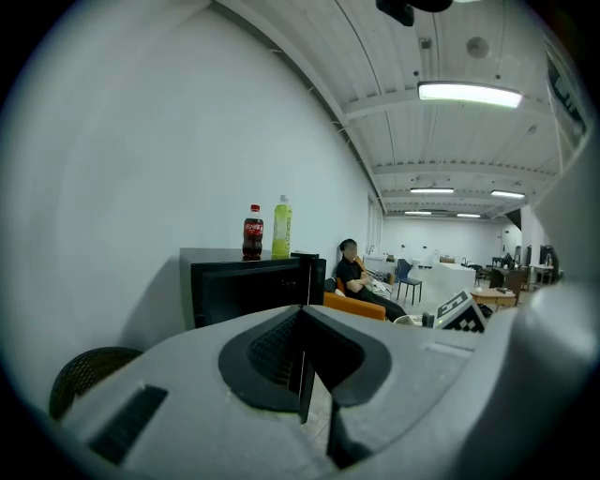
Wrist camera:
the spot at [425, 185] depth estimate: 323.5 centimeters
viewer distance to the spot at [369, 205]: 364.8 centimeters
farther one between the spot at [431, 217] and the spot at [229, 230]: The spot at [431, 217]
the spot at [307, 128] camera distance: 115.4 centimeters
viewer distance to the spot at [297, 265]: 47.3 centimeters
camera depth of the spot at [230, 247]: 68.3 centimeters
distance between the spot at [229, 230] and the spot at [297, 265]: 42.7 centimeters
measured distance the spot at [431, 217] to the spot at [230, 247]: 676.6 centimeters
